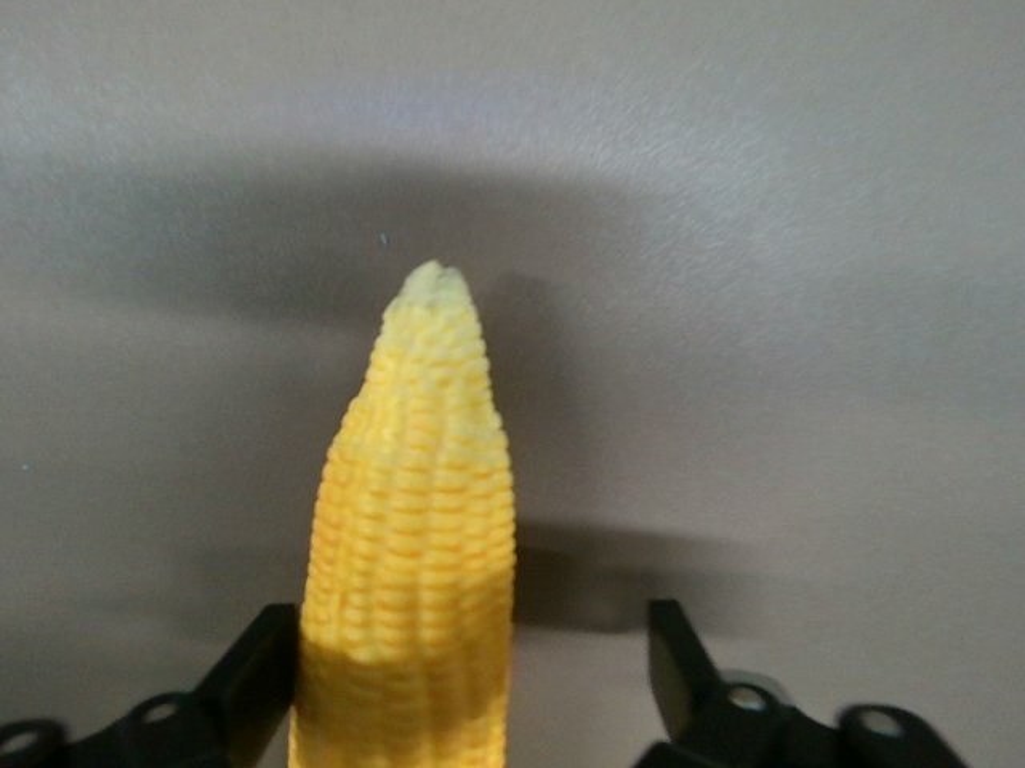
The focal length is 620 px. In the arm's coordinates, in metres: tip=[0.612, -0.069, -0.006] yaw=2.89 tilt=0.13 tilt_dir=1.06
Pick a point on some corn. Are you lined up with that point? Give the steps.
Corn: pixel (407, 604)
Going straight down, the gripper lands at: (475, 611)
Gap right in the picture ~ -0.008 m
Gap up in the picture ~ 0.030 m
Picture right, in the arm's axes = (cos(yaw), sin(yaw)) = (cos(2.89), sin(2.89)) = (-0.969, 0.249)
Picture up, in the arm's axes = (-sin(yaw), cos(yaw)) = (-0.249, -0.969)
Move = gap right * picture right + gap up * picture up = -0.008 * (-0.969, 0.249) + 0.030 * (-0.249, -0.969) = (0.000, -0.031) m
New position = tip + move = (0.612, -0.069) + (0.000, -0.031) = (0.612, -0.100) m
Length of the move = sqrt(0.000**2 + (-0.031)**2) = 0.031 m
Lined up (within 0.02 m)? 0.031 >= 0.02, so no
